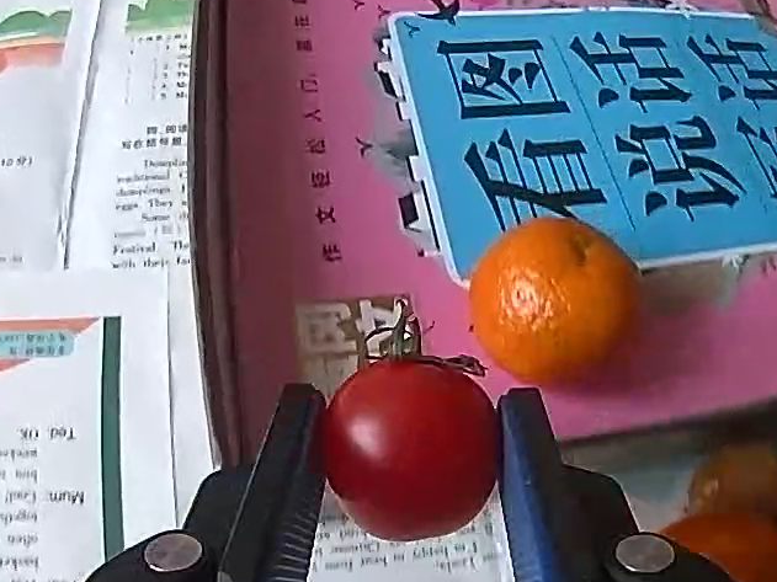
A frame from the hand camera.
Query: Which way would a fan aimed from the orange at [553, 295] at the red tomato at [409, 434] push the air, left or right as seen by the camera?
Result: Left.
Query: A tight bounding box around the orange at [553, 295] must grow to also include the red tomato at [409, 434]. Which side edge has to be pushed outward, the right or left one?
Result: Left.
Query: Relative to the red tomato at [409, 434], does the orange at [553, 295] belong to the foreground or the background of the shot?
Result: The background.
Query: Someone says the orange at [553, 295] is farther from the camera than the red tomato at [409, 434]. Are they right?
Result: Yes.
